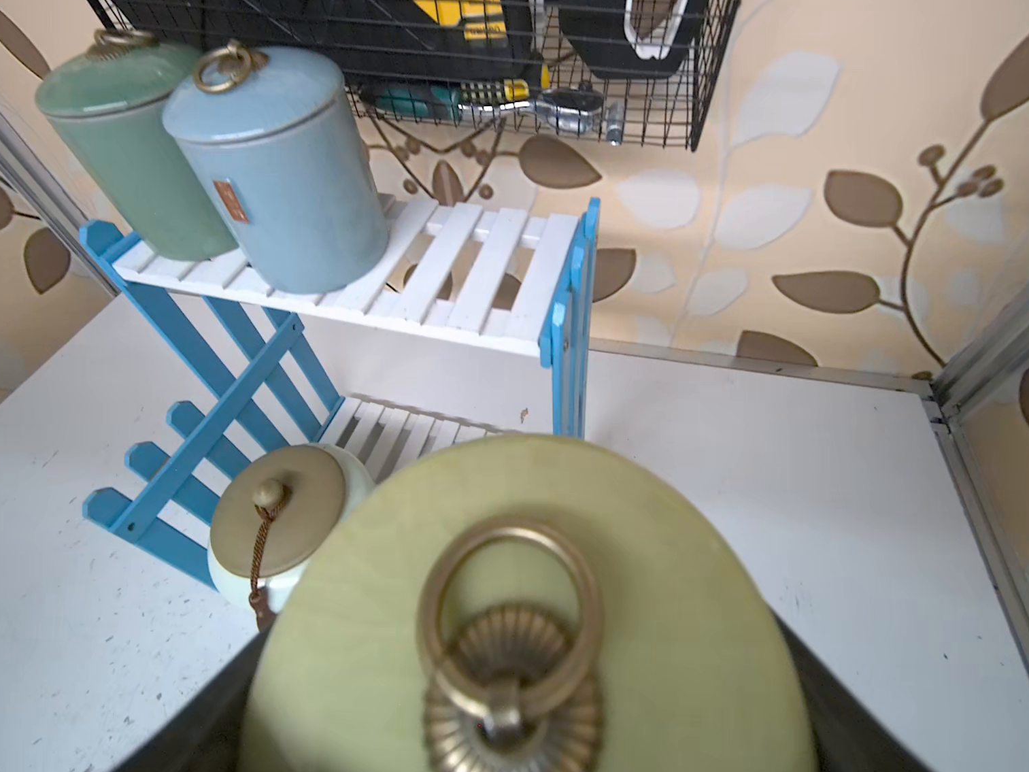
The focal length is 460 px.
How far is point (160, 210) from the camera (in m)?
0.251
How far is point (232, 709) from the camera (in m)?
0.069
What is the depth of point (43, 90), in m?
0.217
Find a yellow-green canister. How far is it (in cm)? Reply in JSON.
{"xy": [103, 98], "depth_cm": 21.4}
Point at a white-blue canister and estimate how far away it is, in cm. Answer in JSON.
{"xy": [261, 124], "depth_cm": 19.1}
